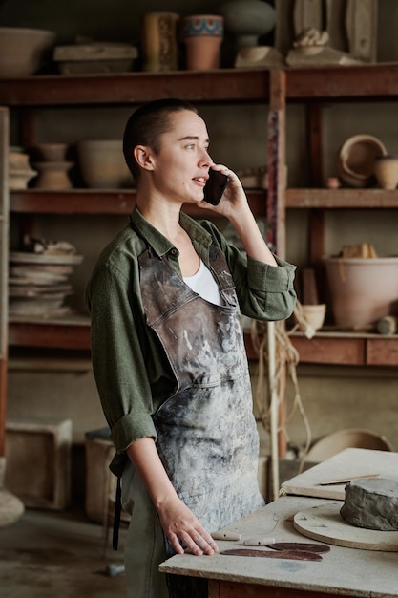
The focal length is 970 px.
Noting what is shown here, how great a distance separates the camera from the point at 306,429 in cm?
522

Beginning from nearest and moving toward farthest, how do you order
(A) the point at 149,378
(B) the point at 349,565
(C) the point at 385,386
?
1. (B) the point at 349,565
2. (A) the point at 149,378
3. (C) the point at 385,386

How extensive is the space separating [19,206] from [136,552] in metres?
3.57

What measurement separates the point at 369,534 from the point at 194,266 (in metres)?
0.72

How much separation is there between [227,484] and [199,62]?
10.8 feet

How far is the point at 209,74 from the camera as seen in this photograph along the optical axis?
496 centimetres

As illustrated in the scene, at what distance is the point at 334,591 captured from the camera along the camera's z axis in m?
1.62

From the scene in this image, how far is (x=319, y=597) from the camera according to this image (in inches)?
65.3

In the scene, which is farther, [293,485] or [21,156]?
[21,156]

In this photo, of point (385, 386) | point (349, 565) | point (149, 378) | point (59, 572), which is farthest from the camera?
point (385, 386)

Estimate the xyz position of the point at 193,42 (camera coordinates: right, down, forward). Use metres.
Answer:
(-0.03, -1.33, 5.03)

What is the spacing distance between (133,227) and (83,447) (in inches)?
147

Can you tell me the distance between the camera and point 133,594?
2043 millimetres

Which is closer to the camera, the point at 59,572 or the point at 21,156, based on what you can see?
the point at 59,572

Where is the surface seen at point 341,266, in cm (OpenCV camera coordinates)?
(71, -16, 482)

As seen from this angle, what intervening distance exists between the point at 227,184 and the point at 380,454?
865 mm

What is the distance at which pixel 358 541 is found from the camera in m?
1.83

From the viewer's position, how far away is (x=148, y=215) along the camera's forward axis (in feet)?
7.13

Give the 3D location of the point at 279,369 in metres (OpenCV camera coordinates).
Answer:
(0.40, 0.35, 4.84)

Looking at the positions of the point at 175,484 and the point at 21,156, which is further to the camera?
the point at 21,156

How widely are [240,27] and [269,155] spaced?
77 cm

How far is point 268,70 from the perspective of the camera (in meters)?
4.81

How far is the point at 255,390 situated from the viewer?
541 cm
